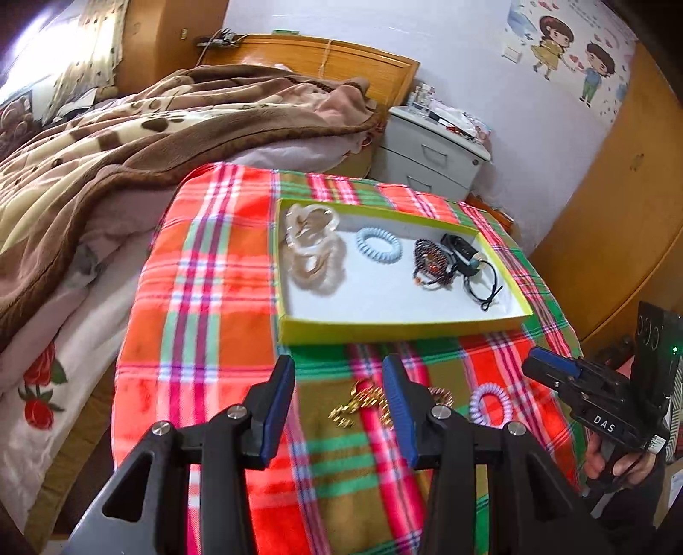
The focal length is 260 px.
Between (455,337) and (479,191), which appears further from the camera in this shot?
(479,191)

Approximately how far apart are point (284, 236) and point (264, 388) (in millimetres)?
175

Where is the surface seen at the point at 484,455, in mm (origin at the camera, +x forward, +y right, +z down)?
(62, 47, 52)

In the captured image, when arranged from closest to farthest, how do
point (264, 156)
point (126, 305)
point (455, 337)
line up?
point (455, 337)
point (126, 305)
point (264, 156)

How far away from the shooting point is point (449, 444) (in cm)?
6.1

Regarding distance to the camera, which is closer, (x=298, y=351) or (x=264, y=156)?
(x=298, y=351)

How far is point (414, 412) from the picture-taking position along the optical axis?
0.262 feet

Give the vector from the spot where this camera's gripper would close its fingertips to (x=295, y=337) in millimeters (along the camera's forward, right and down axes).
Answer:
(49, -29, -4)

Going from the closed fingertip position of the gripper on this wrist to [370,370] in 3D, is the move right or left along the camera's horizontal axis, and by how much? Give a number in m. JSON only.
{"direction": "right", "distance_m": 0.025}

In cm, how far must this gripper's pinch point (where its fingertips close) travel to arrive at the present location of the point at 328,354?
6.2

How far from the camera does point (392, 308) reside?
236 mm

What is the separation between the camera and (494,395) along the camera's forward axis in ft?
0.667

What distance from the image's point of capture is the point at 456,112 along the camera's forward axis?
845 mm

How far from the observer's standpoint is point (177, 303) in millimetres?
180

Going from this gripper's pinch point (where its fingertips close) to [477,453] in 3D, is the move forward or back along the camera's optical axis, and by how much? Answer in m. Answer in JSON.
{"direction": "back", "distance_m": 0.068}

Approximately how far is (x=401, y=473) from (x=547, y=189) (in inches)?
60.90

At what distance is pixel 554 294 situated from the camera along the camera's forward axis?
91.3 centimetres

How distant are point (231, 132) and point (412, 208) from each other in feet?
1.262

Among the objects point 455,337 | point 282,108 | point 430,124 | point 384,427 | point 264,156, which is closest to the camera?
point 384,427

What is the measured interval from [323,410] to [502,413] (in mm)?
170

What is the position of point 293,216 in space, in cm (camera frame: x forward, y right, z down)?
(22.3, -3.9, -6.8)

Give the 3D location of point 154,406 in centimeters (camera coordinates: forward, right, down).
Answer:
(12.7, -11.7, 7.2)

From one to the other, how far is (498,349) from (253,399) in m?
0.257

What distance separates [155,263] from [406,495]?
0.912 ft

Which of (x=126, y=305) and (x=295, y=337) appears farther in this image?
(x=126, y=305)

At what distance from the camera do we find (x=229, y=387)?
0.153 m

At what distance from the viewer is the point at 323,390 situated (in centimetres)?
17.2
